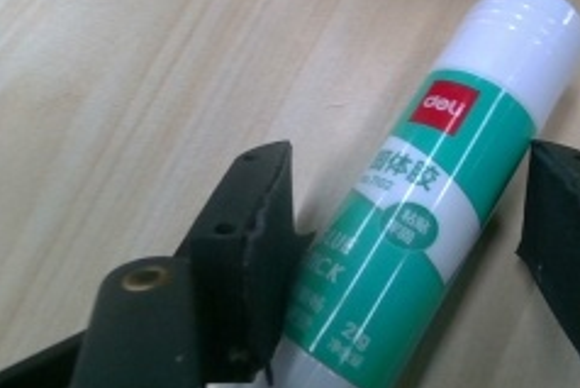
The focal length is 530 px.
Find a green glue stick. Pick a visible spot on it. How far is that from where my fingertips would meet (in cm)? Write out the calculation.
Where the fingertips would meet: at (403, 184), depth ~ 11.4 cm
Green glue stick: at (386, 257), depth ~ 8.2 cm
Forward = object depth - fingertip depth = 8.2 - 11.4 = -3.2 cm
Right of the fingertips ~ -0.5 cm
Down from the fingertips ~ 0.9 cm
Distance = sqrt(forward**2 + right**2 + down**2) = sqrt((-3.2)**2 + (-0.5)**2 + 0.9**2) = 3.4 cm
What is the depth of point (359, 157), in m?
0.12
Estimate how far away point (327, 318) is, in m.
0.08
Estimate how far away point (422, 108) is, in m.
0.09
